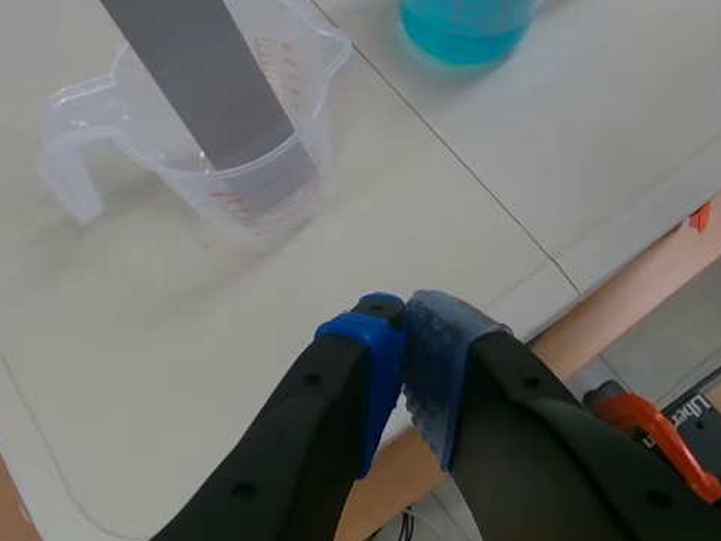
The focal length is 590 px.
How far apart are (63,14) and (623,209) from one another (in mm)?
348

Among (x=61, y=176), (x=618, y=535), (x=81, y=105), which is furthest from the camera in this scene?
(x=61, y=176)

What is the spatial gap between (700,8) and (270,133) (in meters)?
0.267

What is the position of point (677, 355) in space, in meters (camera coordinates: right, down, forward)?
(0.676, 0.182, 1.247)

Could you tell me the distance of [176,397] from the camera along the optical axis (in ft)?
0.900

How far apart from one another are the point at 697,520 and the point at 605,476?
1.0cm

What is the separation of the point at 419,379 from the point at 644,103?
27.3 cm

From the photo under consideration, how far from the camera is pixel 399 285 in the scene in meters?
0.292

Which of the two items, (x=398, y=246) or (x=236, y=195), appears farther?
(x=398, y=246)

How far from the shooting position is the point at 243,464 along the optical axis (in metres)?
0.073

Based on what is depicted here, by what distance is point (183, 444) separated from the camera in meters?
0.266

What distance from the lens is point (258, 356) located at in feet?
0.921

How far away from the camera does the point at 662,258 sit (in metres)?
0.534

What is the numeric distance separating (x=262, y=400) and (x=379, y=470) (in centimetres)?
23.0

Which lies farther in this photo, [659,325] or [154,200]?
[659,325]

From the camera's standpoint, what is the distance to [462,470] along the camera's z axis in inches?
4.32

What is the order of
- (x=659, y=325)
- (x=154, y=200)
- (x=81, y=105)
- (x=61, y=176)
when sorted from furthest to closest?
(x=659, y=325), (x=154, y=200), (x=61, y=176), (x=81, y=105)

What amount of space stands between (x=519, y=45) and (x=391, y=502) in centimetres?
34.4

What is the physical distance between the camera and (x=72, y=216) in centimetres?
31.0

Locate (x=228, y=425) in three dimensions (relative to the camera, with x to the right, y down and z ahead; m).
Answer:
(-0.062, 0.072, 0.269)

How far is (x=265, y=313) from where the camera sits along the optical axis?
289mm

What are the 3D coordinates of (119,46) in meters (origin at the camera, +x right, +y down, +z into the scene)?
(-0.144, -0.134, 0.352)

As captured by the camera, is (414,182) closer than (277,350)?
No
